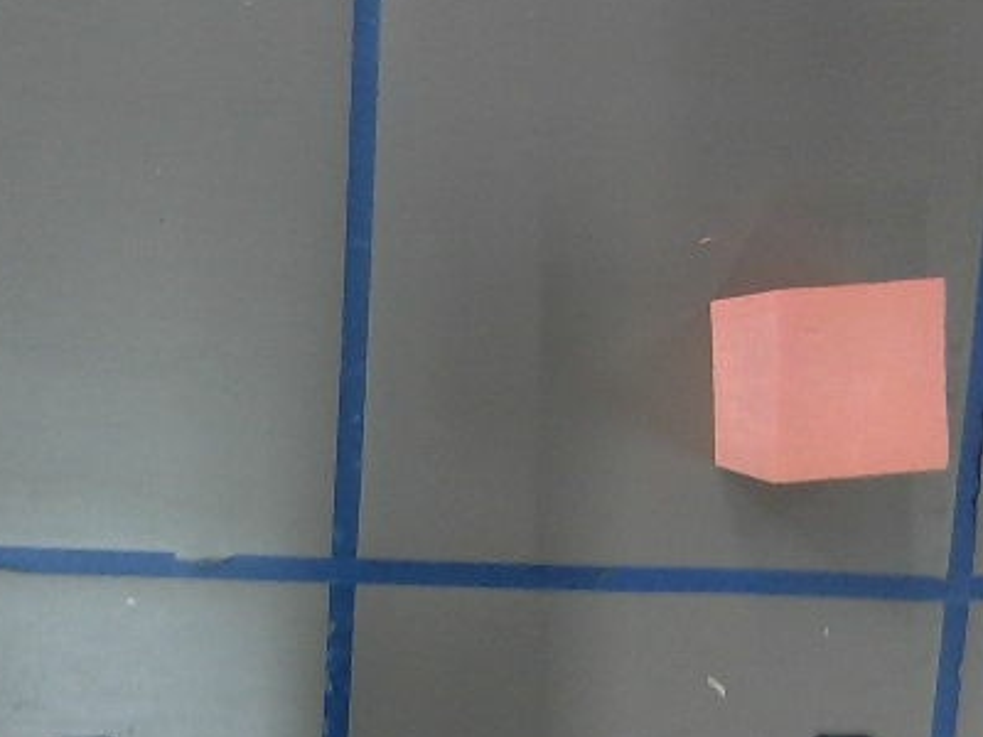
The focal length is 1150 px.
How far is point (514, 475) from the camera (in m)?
0.439
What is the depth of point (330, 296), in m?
0.428
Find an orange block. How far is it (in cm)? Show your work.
Pixel: (829, 377)
Opposite edges: (715, 391), (943, 374)
Span in the image = √((943 − 715)² + (391 − 374)²) = 229 px
Physical span ≈ 7.8 cm
Distance = focal length × physical span / span in the image = 1150 × 7.8 / 229 = 39.2 cm
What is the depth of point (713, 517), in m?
0.444
